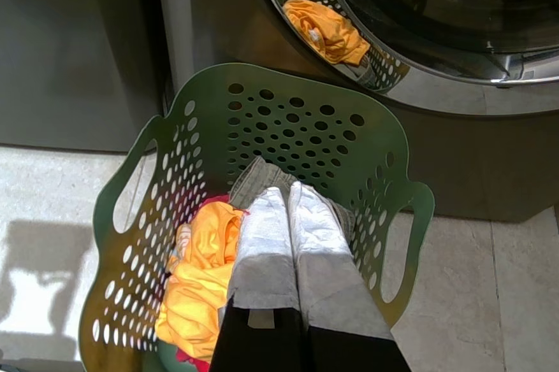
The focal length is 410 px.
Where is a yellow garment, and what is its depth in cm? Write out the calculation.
Location: (328, 31)
Endpoints: (311, 44), (339, 14)
Apparent span = sqrt((339 - 311)^2 + (44 - 14)^2) = 41 px
Physical span: about 4.3 cm
Depth = focal length * physical span / apparent span = 410 * 4.3 / 41 = 43.0 cm
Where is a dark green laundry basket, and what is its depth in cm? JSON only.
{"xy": [248, 113], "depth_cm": 54.9}
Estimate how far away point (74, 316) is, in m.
0.651
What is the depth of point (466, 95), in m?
0.456
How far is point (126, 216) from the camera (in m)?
0.726
